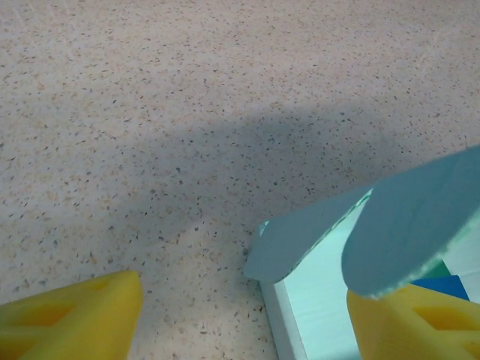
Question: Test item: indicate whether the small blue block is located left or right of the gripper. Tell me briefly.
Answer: Right, as far as I can tell.

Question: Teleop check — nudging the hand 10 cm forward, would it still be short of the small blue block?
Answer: No.

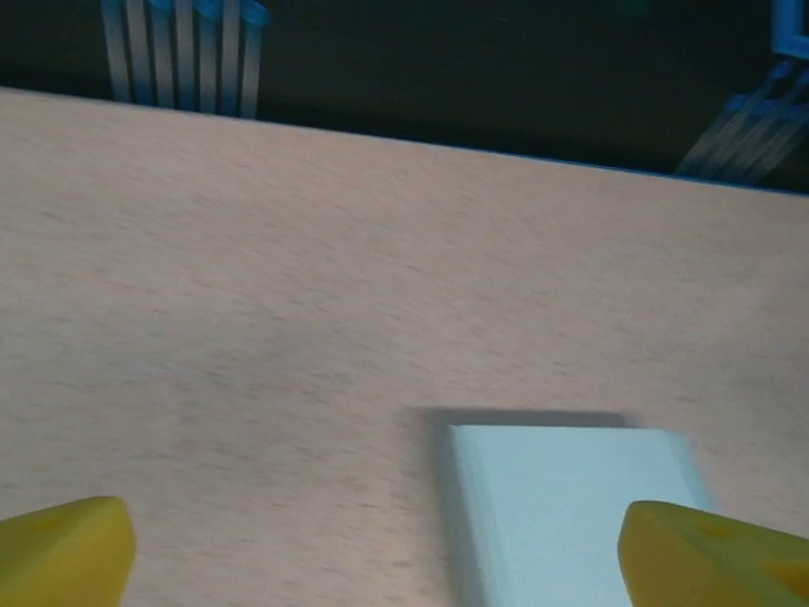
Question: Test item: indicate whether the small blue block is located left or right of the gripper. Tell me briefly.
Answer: Right, as far as I can tell.

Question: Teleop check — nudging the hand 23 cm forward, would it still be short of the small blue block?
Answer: No.

